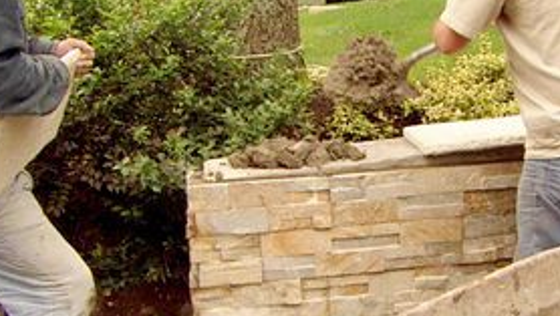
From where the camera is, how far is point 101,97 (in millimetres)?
3332

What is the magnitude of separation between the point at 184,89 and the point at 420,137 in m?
0.99

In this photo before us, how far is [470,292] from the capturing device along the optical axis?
2479 mm

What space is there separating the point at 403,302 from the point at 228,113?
104 centimetres

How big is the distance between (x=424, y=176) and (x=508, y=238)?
0.45 m

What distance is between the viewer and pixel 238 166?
10.0 feet

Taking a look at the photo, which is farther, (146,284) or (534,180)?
(146,284)

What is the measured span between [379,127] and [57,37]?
1426 millimetres

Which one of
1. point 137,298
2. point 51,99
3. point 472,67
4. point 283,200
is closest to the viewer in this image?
point 51,99

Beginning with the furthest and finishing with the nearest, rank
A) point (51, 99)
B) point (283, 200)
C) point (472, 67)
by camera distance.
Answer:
point (472, 67), point (283, 200), point (51, 99)

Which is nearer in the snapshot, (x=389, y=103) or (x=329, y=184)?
(x=329, y=184)

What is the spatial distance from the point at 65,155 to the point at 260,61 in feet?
4.16

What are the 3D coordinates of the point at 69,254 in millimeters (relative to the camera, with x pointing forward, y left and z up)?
(2751, 679, -312)

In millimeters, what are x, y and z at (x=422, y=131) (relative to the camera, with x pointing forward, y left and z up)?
(3212, -559, 103)

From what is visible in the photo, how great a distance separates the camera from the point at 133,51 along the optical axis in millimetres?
3356

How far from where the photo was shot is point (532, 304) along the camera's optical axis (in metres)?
2.56

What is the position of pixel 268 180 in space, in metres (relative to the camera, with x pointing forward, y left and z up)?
(3.00, 0.04, -0.08)

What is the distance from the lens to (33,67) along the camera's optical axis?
2353mm

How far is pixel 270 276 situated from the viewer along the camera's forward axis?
310 centimetres

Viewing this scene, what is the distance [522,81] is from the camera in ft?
8.56

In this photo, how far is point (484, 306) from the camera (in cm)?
251

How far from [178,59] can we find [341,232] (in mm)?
979

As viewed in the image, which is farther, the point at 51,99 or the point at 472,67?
the point at 472,67
